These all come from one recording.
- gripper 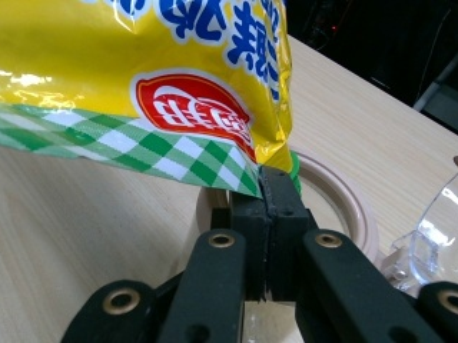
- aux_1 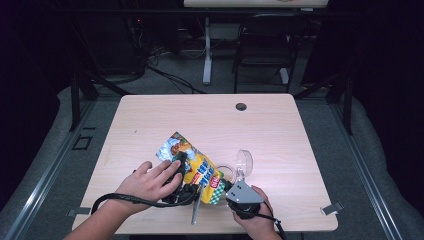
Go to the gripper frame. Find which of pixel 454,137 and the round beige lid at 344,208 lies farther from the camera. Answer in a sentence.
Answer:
Pixel 454,137 is further.
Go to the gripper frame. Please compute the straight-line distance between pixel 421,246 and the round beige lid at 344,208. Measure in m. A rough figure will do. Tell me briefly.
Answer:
Approximately 0.04 m.
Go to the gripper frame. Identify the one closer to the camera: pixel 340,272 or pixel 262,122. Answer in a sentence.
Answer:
It's pixel 340,272.
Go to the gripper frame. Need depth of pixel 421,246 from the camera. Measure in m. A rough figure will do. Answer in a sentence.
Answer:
The depth is 0.11 m.
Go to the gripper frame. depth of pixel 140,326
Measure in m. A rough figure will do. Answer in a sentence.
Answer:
Pixel 140,326 sits about 0.05 m away.
